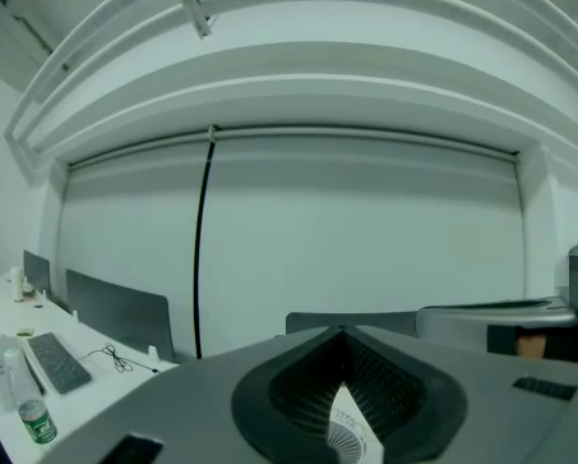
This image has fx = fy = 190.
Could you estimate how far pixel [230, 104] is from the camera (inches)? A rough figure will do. 31 in
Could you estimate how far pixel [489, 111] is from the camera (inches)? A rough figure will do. 19 in
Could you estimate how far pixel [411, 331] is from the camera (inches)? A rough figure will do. 17 in
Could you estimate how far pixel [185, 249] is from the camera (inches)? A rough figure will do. 37 in
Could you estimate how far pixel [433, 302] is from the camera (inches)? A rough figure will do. 26 in
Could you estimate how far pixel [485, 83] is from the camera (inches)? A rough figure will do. 18 in
